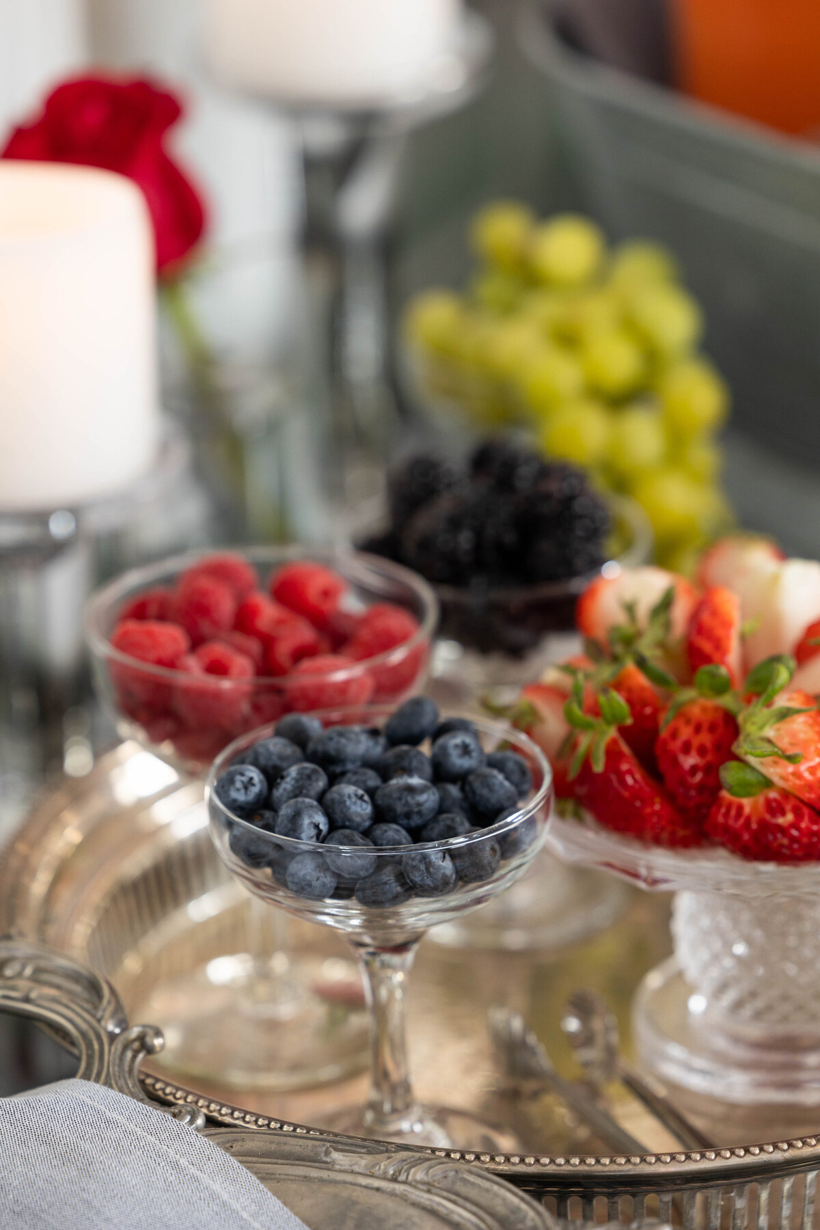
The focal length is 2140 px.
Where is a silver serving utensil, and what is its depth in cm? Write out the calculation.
Position in the image: (611, 1067)
Endpoints: (567, 1000), (696, 1148)
Apparent size = √((696 - 567)² + (1148 - 1000)²) = 196 px
Real size ≈ 5.6 cm
Depth = focal length · real size / apparent size = 2140 · 5.6 / 196 = 61.1 cm
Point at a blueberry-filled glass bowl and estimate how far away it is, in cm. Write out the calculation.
Position in the image: (387, 909)
Endpoints: (369, 706), (417, 1142)
Apparent size = √((417 - 369)² + (1142 - 706)²) = 439 px
Real size ≈ 11.0 cm
Depth = focal length · real size / apparent size = 2140 · 11.0 / 439 = 53.6 cm
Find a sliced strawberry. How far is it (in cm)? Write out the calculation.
Position in the image: (630, 799)
Endpoints: (584, 760), (689, 845)
Apparent size = √((689 - 584)² + (845 - 760)²) = 135 px
Real size ≈ 3.6 cm
Depth = focal length · real size / apparent size = 2140 · 3.6 / 135 = 57.1 cm
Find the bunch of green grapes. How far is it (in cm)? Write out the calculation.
Position in the image: (587, 364)
Endpoints: (472, 242), (730, 512)
Apparent size = √((730 - 472)² + (512 - 242)²) = 373 px
Real size ≈ 15.5 cm
Depth = focal length · real size / apparent size = 2140 · 15.5 / 373 = 88.9 cm
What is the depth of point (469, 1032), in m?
0.639
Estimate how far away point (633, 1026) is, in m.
0.639
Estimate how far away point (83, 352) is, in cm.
67.2
